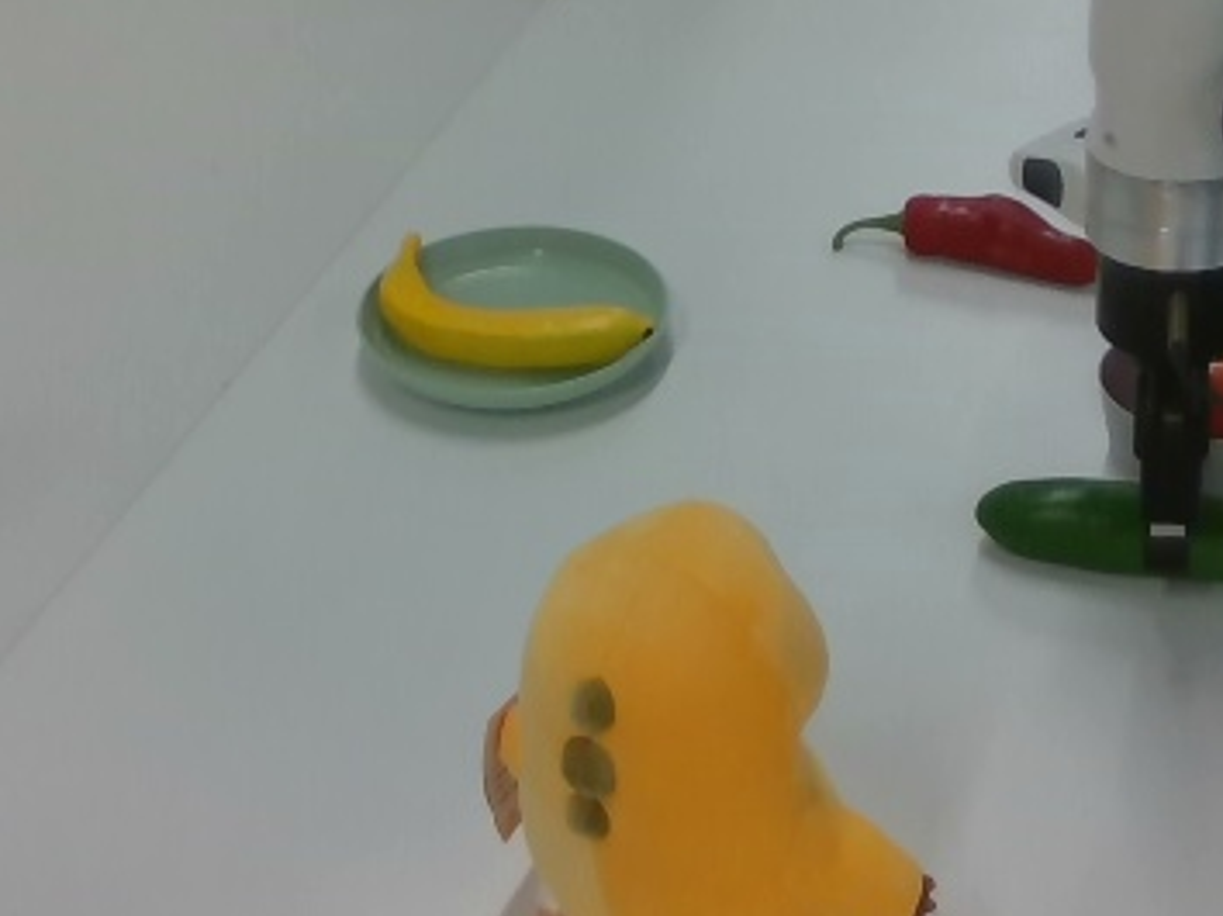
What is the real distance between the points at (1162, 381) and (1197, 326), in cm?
3.4
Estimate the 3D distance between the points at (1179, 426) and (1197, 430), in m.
0.008
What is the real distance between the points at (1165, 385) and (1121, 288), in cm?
5.3
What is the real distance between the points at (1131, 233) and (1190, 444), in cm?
10.4
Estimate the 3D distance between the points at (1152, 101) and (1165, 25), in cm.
3.7
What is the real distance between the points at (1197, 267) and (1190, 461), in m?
0.094
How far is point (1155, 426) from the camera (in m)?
0.991
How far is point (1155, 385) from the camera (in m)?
1.011
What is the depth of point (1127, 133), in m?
0.943
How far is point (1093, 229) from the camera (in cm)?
99.0
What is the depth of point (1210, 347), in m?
0.994
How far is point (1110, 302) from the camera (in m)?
1.008
